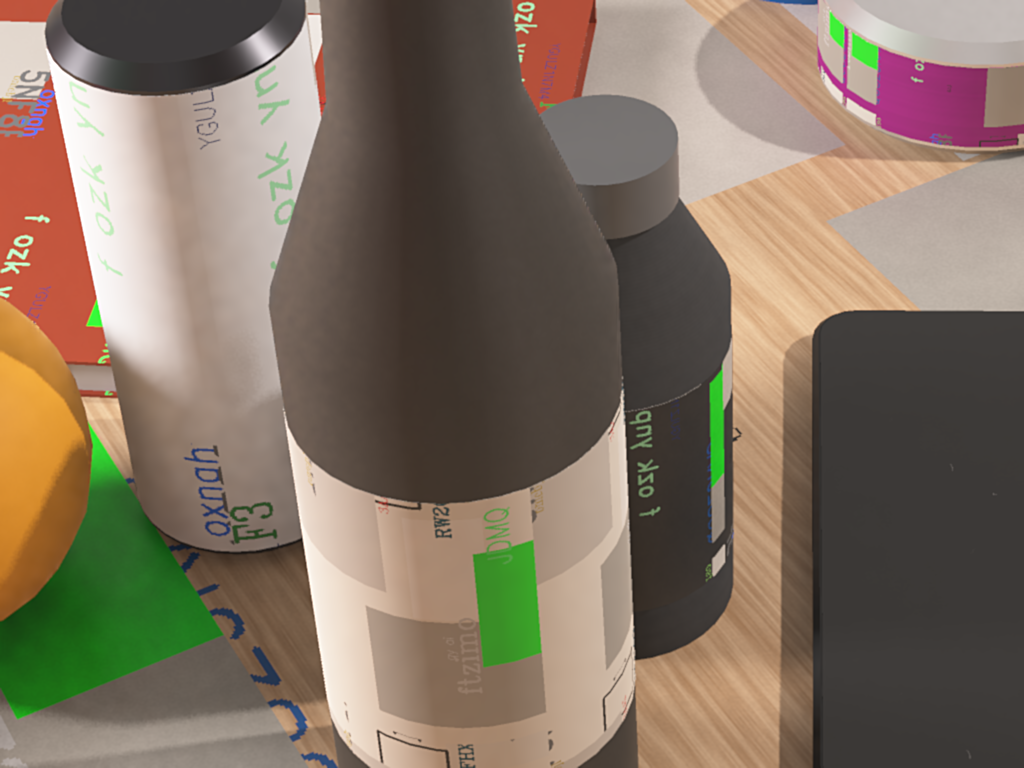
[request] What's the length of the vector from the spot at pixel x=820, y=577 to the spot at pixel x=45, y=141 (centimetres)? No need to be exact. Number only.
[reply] 26
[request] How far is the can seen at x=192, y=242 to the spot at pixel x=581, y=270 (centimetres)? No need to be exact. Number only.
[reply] 13
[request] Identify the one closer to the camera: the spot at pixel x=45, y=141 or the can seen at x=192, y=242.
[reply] can seen at x=192, y=242
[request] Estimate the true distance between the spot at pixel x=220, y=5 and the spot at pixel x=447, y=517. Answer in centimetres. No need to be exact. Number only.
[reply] 14
